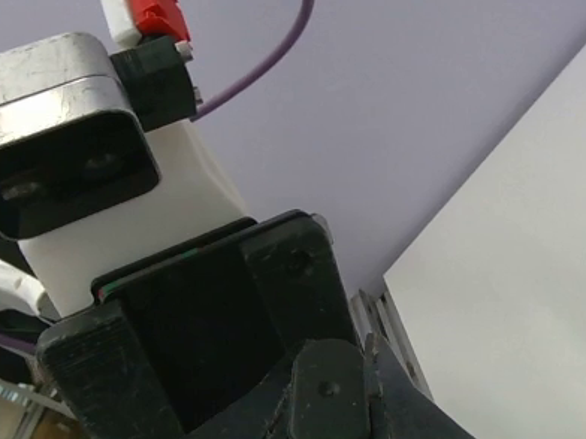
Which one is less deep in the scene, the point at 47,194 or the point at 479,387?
the point at 47,194

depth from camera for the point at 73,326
154 millimeters

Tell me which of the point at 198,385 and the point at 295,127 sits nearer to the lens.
the point at 198,385

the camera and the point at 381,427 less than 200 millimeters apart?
yes

